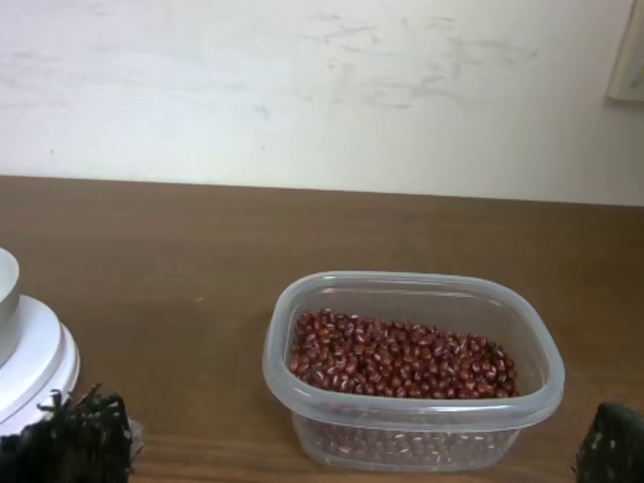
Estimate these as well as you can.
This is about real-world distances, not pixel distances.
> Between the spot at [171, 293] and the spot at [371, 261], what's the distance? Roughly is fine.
189 mm.
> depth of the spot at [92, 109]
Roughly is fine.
601 mm.
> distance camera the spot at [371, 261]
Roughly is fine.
478 mm.
